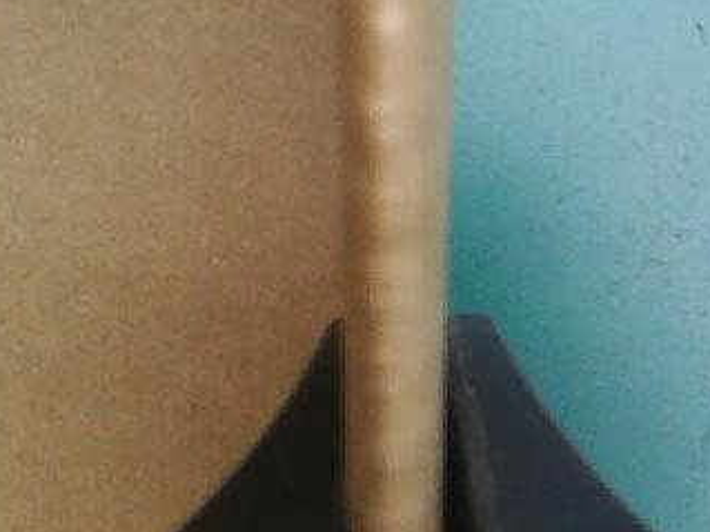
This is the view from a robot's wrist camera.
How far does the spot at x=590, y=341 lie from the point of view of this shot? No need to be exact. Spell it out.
Thirteen inches.

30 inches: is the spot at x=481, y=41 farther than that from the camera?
No.

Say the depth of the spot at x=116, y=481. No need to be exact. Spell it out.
Seven inches.

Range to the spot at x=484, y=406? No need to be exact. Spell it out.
Four inches.

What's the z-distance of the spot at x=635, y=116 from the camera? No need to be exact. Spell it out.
Fourteen inches.

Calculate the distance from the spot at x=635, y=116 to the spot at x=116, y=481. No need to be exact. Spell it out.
Nine inches.

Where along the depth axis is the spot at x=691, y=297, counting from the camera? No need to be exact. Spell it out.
Thirteen inches.

